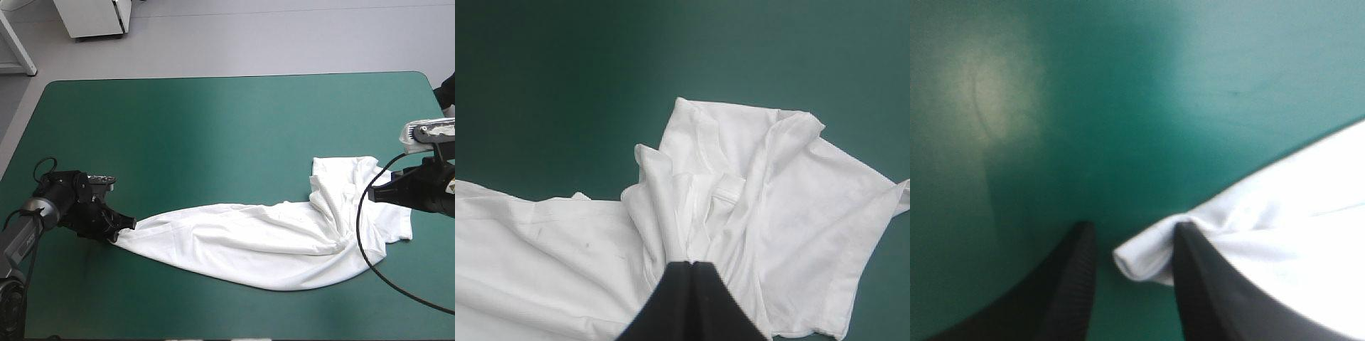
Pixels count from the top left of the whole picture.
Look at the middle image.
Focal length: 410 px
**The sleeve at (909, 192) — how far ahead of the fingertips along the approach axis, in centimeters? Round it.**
26cm

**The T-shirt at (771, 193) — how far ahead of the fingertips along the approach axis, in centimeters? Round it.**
28cm

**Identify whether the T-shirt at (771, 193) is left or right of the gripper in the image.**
right

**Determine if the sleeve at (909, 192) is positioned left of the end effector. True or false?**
false

